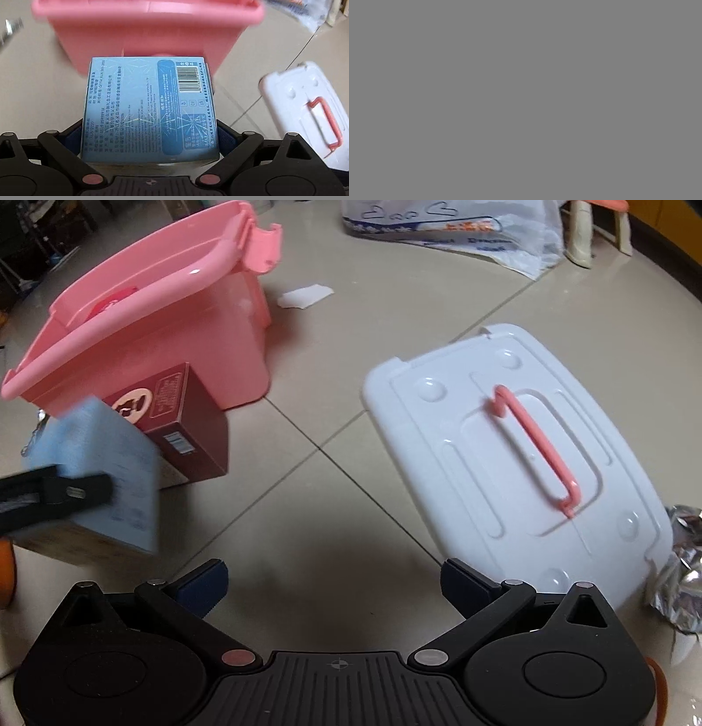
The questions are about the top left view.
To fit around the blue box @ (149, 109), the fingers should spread 83mm.
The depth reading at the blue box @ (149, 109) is 124mm.
